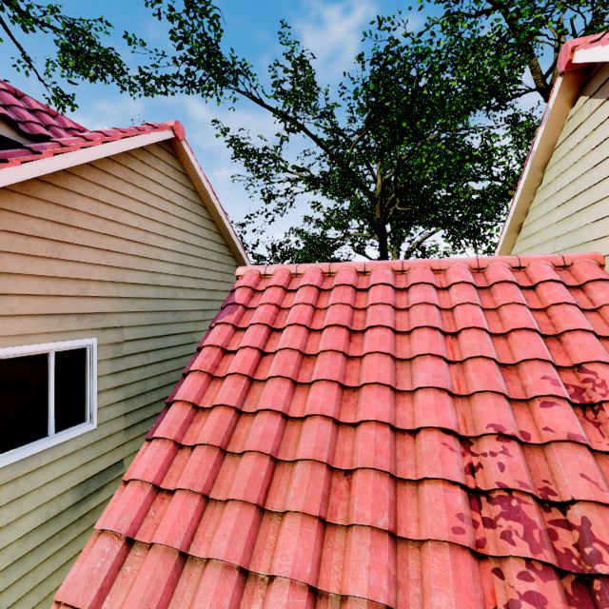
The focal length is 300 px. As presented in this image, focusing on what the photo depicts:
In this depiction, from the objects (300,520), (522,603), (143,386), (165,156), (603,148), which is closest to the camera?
(522,603)

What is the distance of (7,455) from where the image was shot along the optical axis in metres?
3.66

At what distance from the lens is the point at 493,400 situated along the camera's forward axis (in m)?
2.88

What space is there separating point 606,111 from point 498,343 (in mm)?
3397

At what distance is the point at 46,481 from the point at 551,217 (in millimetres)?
8712

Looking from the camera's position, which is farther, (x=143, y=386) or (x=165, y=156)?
(x=165, y=156)

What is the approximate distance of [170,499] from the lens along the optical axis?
2.88 metres

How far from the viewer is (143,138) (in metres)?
5.27

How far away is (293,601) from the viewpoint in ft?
7.02

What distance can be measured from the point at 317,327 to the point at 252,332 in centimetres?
89

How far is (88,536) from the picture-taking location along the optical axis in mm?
4605

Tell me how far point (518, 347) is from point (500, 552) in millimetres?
1912

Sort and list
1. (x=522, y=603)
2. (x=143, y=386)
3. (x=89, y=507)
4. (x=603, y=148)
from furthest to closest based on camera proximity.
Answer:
(x=143, y=386)
(x=89, y=507)
(x=603, y=148)
(x=522, y=603)

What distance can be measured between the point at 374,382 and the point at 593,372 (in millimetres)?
2042

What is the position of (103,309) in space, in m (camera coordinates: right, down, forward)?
(-3.20, 0.08, 4.84)

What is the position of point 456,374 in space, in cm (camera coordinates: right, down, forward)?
(162, 74, 324)

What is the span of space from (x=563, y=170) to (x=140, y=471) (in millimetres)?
7169

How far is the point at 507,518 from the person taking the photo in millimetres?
2246

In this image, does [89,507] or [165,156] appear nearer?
[89,507]

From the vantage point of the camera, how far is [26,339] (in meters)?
3.84

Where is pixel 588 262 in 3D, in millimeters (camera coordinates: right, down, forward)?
(3720, -555, 3988)

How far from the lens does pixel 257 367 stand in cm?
381

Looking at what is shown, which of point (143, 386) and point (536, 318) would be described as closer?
point (536, 318)
